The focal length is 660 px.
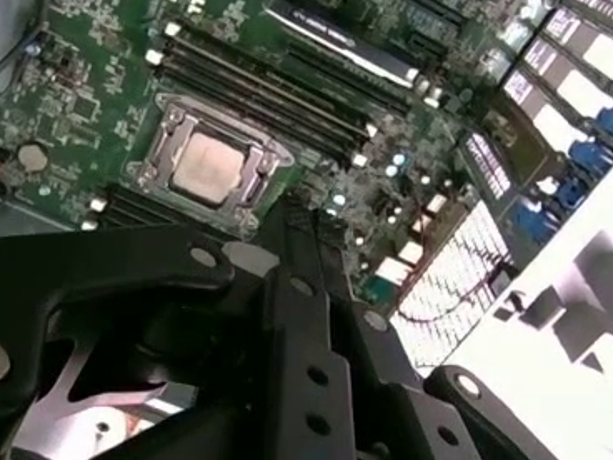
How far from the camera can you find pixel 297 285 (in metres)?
0.120

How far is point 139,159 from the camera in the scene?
46.1 cm

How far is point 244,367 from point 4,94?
1.354 ft

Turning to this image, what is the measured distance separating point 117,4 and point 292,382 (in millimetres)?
380

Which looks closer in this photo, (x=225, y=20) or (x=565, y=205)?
(x=565, y=205)

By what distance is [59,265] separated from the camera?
0.297 ft

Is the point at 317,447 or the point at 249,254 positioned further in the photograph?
the point at 249,254

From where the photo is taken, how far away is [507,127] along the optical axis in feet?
1.324

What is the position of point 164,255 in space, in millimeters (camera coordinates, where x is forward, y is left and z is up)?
(106, 23, -4)

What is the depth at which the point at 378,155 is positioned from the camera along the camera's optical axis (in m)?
0.463

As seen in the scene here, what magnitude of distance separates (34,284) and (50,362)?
14 millimetres

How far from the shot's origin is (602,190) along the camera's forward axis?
1.041 ft

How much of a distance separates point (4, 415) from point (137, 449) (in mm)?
16

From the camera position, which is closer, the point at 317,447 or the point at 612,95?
the point at 317,447

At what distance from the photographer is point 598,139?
334mm

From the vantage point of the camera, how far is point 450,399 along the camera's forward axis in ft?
0.375

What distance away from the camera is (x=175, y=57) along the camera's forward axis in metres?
0.423

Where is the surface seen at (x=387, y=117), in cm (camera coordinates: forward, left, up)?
(45.0, -5.2, 7.3)

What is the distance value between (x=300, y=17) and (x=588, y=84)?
14.9cm

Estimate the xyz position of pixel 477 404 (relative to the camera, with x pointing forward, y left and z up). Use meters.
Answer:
(0.114, -0.029, -0.030)

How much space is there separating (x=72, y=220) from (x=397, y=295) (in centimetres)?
24.6

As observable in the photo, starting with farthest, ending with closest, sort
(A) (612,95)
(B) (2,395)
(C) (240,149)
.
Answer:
(C) (240,149), (A) (612,95), (B) (2,395)

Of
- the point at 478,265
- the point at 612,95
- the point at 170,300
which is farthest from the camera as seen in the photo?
the point at 478,265
